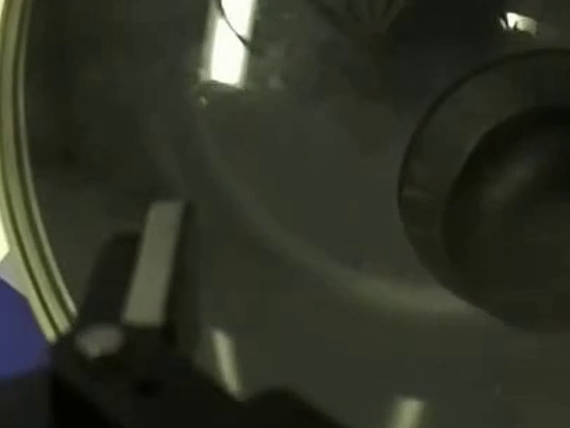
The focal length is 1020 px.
Prompt: Depth of the knob @ [566, 214] from the viewer? Reply in plain English.
Response: Around 19.6 centimetres.

Prompt: Estimate the camera's range to pixel [129, 269]. Reply in plain English.
Response: It's 13.7 centimetres away.

Prompt: What distance is pixel [419, 196] from the camera at? Reply in plain English.
Response: The camera is 21.2 centimetres from pixel [419, 196].

Prompt: Which of pixel [77, 273] and pixel [471, 165] is at the greater distance from the camera? Reply in plain English.
Response: Looks like pixel [77, 273].

Prompt: From the camera, how far is pixel [563, 280]? Reply in plain English.
Response: The depth is 20.1 centimetres.

Prompt: need distance pixel [77, 273] to the knob @ [566, 214]
Reply in plain English.
Response: Roughly 13.1 centimetres.

Prompt: How much is the distance from pixel [129, 269] to pixel [105, 350]? Reply in plain English.
Response: I get 2.3 centimetres.

